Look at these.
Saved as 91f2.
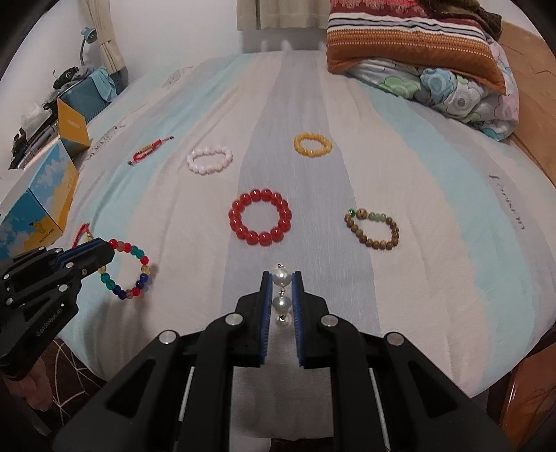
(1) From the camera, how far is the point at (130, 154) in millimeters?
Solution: 357
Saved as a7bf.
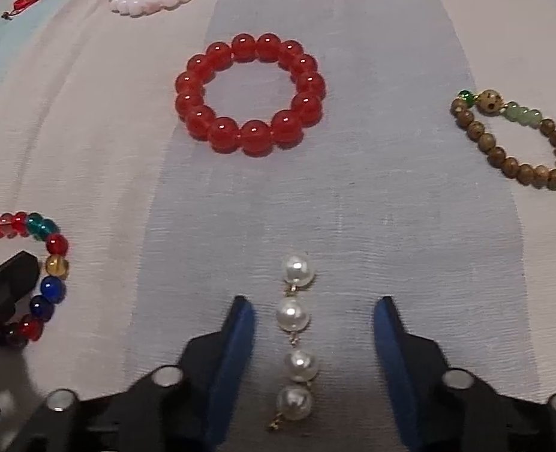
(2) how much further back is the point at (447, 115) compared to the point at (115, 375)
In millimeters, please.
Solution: 42
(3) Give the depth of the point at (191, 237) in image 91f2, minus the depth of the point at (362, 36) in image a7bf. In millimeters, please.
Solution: 45
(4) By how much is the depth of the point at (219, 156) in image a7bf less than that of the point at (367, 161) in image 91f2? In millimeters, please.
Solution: 152
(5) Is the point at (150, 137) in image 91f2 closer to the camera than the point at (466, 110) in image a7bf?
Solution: No
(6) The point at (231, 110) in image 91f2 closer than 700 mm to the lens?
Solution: Yes
